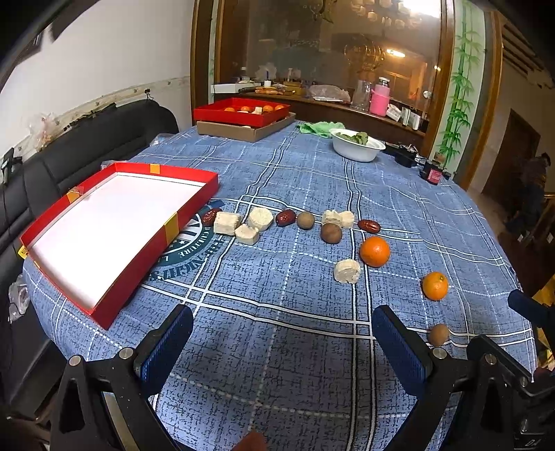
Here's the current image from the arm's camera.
For this image, is the camera closer to point (116,304) or not, when compared with point (354,221)? Write 1 for yes and 0 for no.
1
Range to point (307,280)? Answer in a sentence.
The range from the camera to point (307,280) is 0.205 metres.
For this image, determine the depth of point (257,390). Answer in a sentence.
Looking through the camera, point (257,390) is about 0.125 metres away.
i need the depth for point (401,311)
Answer in a sentence.
The distance between the camera and point (401,311) comes out to 0.182 metres.
dist point (257,390) to point (116,304)? Answer in a sentence.
Going straight from point (257,390) to point (116,304) covers 0.140 metres.
Which has the lower depth value, point (253,154) or point (312,269)? Answer in a sentence.
Of point (253,154) and point (312,269), the shallower in depth is point (312,269).
